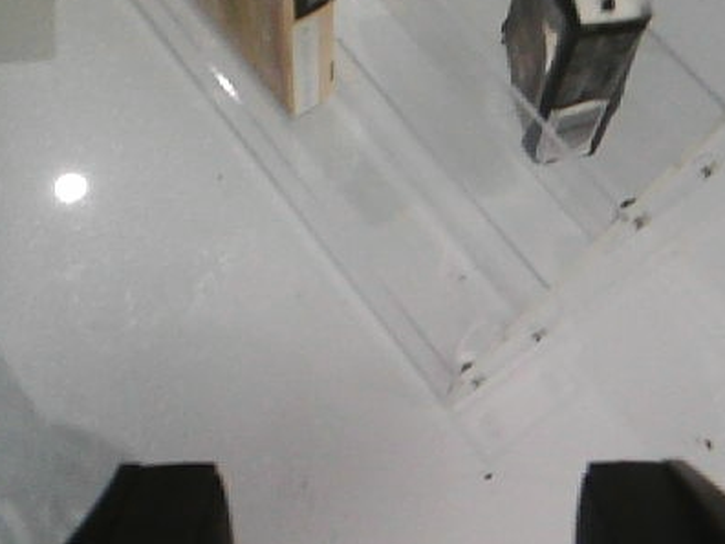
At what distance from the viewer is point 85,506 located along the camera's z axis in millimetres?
333

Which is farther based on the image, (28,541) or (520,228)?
(520,228)

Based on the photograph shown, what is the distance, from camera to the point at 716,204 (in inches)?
15.52

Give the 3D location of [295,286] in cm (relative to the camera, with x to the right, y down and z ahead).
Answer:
(-2.7, 0.6, 37.1)

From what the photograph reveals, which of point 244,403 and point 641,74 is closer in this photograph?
point 244,403

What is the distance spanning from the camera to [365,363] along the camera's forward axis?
35.9cm

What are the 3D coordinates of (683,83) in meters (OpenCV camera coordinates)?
(0.149, -0.088, 0.420)

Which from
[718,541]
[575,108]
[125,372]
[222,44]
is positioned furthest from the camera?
[222,44]

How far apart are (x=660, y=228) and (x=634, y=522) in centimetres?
30.7

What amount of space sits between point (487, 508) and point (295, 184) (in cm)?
15.7

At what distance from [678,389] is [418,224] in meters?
0.125

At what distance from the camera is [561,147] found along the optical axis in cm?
29.8

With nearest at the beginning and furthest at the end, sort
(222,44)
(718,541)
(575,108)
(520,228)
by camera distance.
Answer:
(718,541)
(575,108)
(520,228)
(222,44)

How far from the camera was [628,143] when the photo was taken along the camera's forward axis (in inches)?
15.94

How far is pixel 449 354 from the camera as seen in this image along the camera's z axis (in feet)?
1.187

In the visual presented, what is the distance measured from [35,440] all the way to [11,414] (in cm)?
1.4

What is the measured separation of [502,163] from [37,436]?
0.726ft

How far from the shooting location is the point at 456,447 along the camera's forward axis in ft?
1.138

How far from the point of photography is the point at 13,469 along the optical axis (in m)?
0.337

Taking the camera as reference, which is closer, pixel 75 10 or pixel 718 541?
pixel 718 541

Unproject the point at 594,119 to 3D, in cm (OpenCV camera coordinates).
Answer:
(7.4, -4.8, 28.7)

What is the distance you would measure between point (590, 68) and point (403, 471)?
166 millimetres

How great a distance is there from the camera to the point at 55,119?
0.397m
